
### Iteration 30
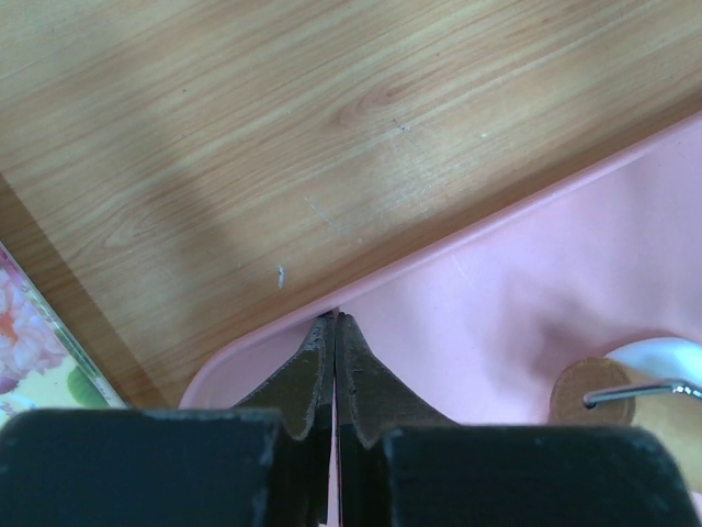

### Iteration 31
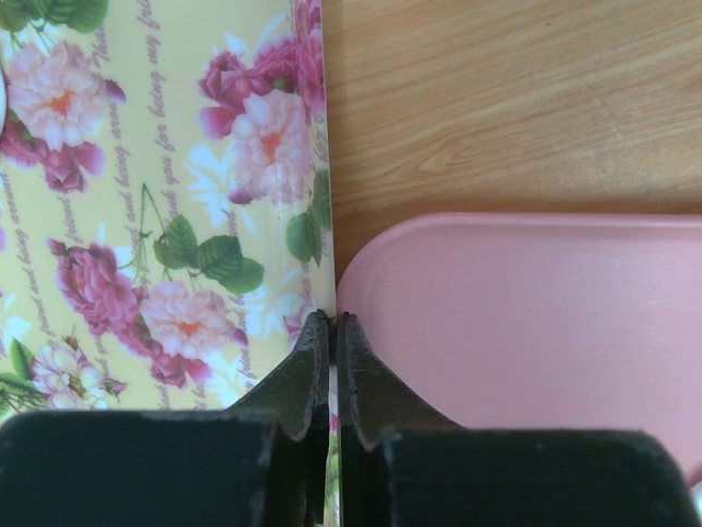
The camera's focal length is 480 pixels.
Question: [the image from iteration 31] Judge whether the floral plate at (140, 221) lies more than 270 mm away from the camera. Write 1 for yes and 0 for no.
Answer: 0

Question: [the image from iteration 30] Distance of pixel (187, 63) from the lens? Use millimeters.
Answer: It's about 127 mm away.

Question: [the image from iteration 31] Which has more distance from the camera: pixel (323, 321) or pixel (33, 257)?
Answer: pixel (33, 257)

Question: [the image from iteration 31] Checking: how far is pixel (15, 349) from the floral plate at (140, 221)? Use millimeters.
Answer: Looks like 76 mm.

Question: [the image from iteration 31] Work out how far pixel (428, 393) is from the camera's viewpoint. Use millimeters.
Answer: It's roughly 162 mm from the lens.

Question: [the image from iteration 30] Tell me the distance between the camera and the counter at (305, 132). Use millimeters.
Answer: Roughly 138 mm from the viewpoint.

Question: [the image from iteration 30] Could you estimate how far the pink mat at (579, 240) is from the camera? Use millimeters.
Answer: It's about 164 mm away.

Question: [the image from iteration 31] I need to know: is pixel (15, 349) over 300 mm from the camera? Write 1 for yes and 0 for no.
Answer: 0

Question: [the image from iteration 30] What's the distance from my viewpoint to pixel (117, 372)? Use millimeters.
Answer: I'd say 145 mm.

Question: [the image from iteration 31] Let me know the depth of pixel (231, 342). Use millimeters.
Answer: Estimated at 165 mm.

